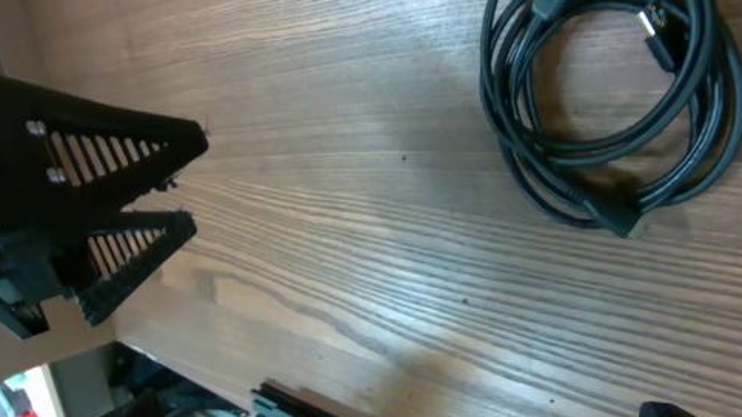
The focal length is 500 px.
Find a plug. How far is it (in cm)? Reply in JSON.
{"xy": [665, 40], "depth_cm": 22.6}
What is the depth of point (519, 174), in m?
0.287
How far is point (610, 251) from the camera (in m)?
0.288
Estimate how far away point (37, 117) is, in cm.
18.7
